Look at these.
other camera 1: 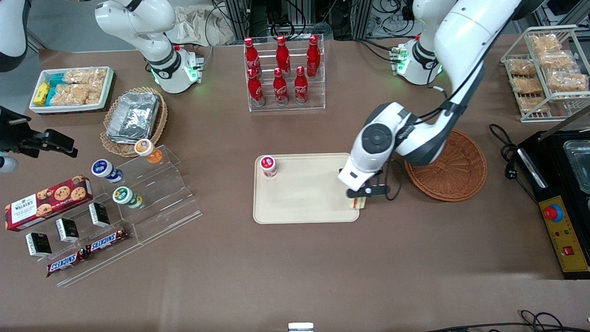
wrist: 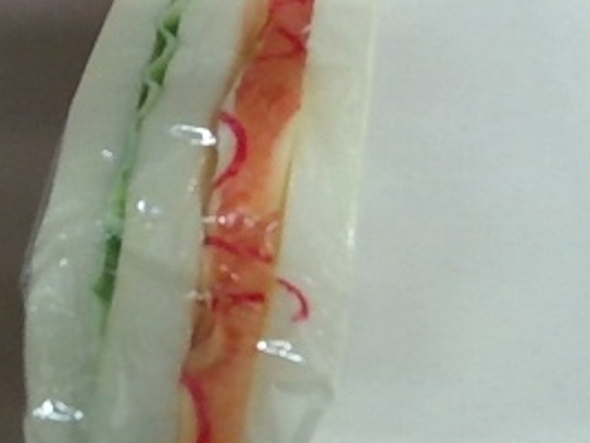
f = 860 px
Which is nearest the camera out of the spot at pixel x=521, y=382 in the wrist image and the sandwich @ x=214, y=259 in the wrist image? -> the sandwich @ x=214, y=259 in the wrist image
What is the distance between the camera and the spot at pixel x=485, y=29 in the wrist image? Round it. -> about 24 cm
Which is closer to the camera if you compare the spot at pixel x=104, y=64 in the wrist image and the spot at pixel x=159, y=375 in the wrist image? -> the spot at pixel x=159, y=375 in the wrist image
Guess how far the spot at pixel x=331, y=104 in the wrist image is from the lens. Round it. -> about 15 cm
